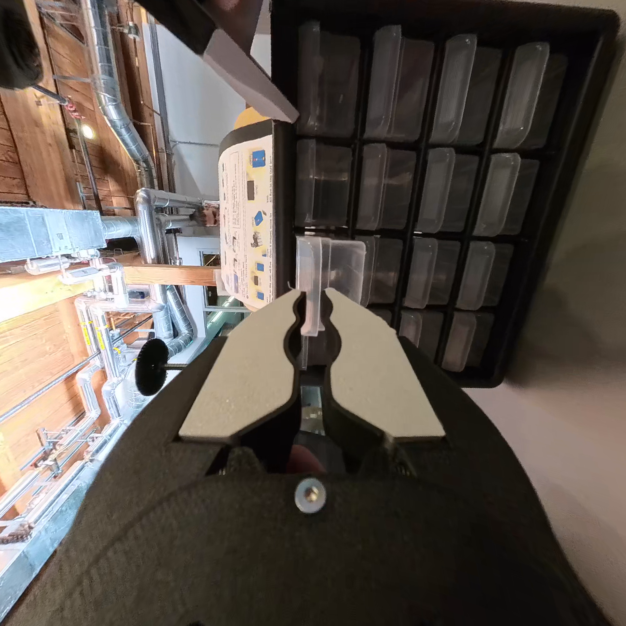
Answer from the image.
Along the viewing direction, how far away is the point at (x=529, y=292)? 213mm.
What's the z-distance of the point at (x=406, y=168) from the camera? 190mm.
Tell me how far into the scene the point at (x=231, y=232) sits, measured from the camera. 524mm.
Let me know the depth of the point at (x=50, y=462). 2385mm.
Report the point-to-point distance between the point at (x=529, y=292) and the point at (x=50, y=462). 3627mm.
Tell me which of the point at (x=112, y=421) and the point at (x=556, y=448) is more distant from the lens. The point at (x=112, y=421).
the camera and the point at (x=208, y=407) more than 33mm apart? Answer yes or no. Yes.
